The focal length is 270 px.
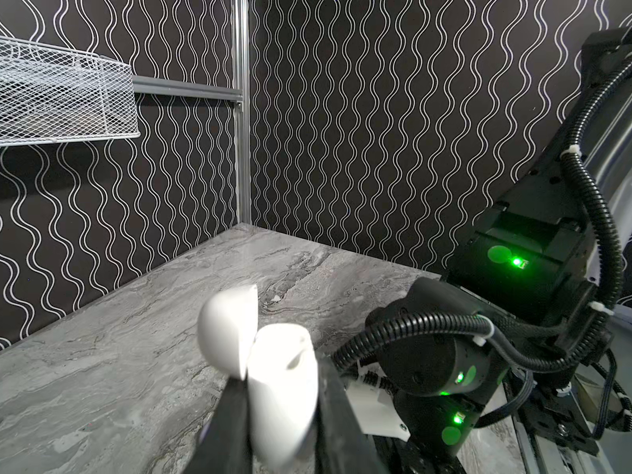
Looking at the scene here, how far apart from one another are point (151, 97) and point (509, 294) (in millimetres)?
715

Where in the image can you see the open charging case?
(279,357)

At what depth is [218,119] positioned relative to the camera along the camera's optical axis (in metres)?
0.770

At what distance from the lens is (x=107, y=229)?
1.732 ft

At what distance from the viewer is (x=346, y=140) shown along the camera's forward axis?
74.6cm

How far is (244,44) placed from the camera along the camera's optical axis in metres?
0.757

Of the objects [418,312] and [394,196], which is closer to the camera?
[418,312]

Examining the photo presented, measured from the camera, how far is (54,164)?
419mm

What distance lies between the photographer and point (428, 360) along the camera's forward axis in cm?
18.5

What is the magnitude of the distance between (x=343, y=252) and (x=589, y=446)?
1.700 feet

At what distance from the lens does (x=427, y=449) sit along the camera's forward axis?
0.239 meters

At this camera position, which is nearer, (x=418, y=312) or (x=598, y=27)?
(x=418, y=312)

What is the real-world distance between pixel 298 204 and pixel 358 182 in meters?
0.214

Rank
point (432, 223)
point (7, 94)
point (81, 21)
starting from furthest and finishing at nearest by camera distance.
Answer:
1. point (432, 223)
2. point (81, 21)
3. point (7, 94)

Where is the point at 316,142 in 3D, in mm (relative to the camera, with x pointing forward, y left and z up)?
(782, 3, 267)

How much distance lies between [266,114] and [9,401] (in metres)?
0.802

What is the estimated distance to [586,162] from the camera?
0.785 ft

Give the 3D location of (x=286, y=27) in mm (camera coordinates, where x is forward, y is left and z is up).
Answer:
(706, 83, 549)
